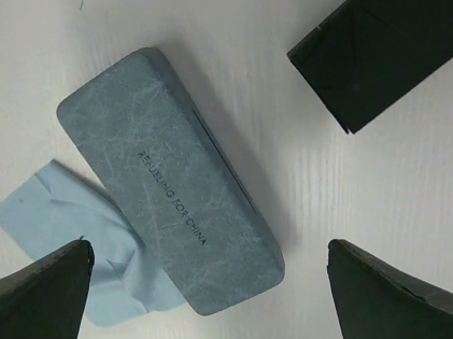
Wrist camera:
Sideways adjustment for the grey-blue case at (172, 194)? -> left 22 millimeters
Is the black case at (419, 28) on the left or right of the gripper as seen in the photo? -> right
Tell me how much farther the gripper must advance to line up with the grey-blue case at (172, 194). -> 74 millimeters
